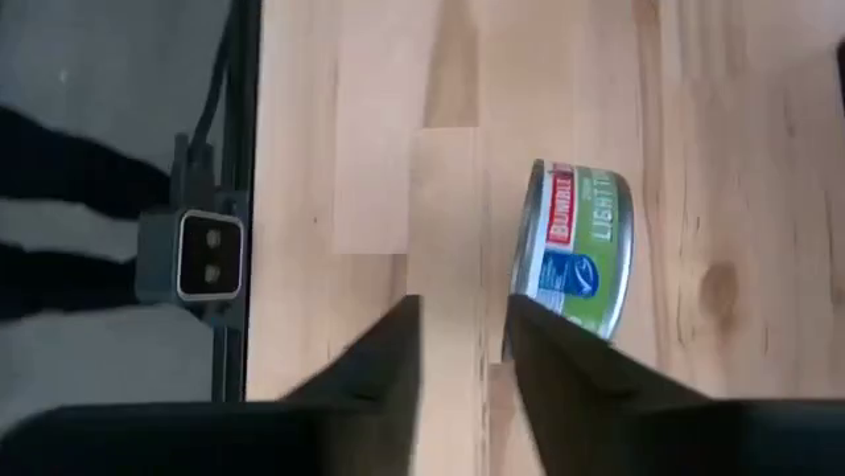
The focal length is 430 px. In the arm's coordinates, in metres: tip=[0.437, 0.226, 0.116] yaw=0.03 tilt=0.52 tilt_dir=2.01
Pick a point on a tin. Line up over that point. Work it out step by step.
Tin: pixel (571, 275)
Spot straight below the gripper: (501, 299)
Gap right in the image: about 0.026 m
Gap up in the image: about 0.010 m
Image right, in the arm's axes = (cos(yaw), sin(yaw)) = (cos(0.03), sin(0.03)) = (1.000, 0.030)
Image up, in the arm's axes = (-sin(yaw), cos(yaw)) = (-0.030, 1.000)
Move = gap right * image right + gap up * image up = 0.026 * (1.000, 0.030) + 0.010 * (-0.030, 1.000) = (0.026, 0.011) m
New position = tip + move = (0.437, 0.226) + (0.026, 0.011) = (0.463, 0.237) m
Distance to move = sqrt(0.026^2 + 0.011^2) = 0.028 m
Already lined up (within 0.02 m)? 0.028 >= 0.02, so no
